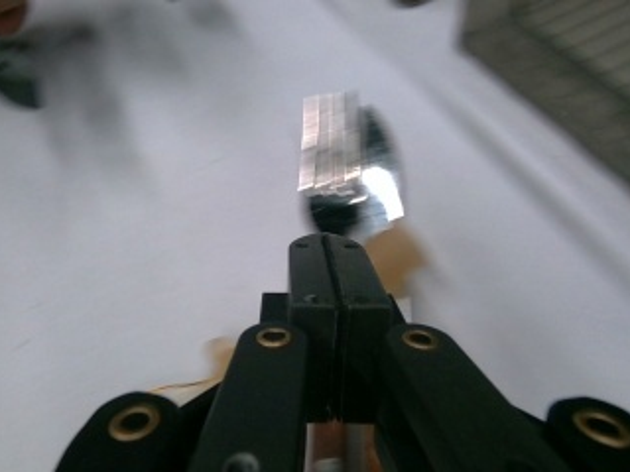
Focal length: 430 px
the surface at 109,69 distance from the surface at 207,58 - 60 mm.
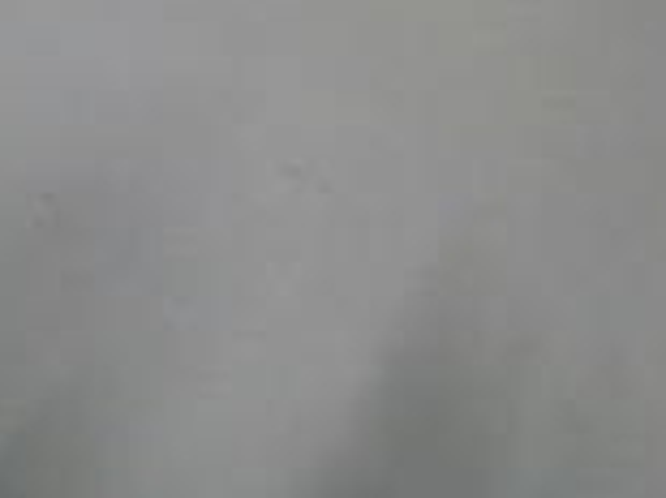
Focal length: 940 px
the surface at 333,272 distance from the surface at 509,57 - 69 mm.
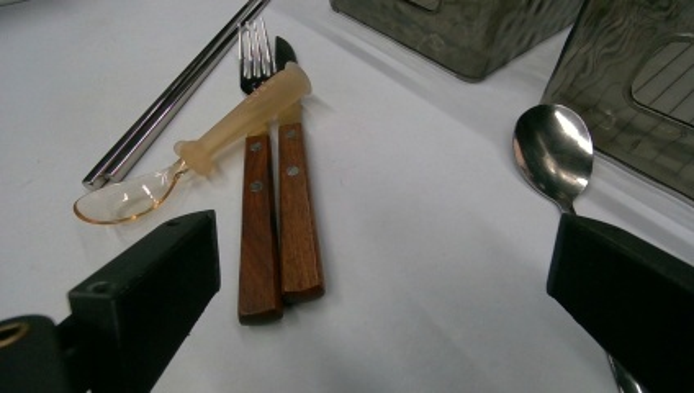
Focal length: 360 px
the surface at 336,110 distance from the surface at 658,126 - 153 mm.
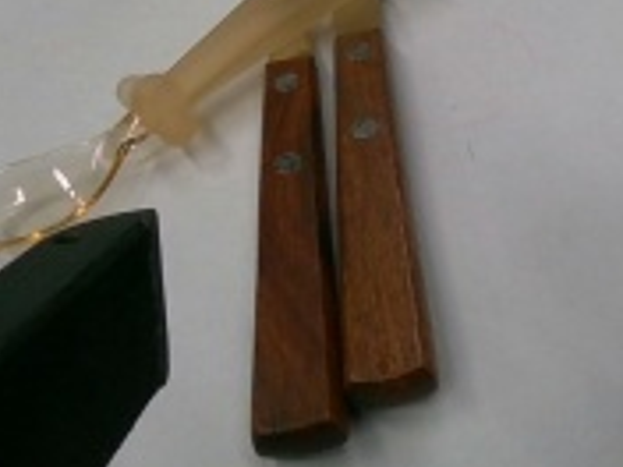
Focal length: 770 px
the surface at 578,352 distance from the surface at 617,284 - 16 mm.
